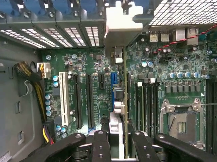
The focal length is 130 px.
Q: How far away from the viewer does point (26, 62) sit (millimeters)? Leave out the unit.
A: 157
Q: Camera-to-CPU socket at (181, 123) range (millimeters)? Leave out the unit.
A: 230
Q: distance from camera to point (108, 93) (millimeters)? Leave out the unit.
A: 224
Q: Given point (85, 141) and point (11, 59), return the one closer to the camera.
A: point (85, 141)
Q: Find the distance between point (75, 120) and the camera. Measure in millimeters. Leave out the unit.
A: 223
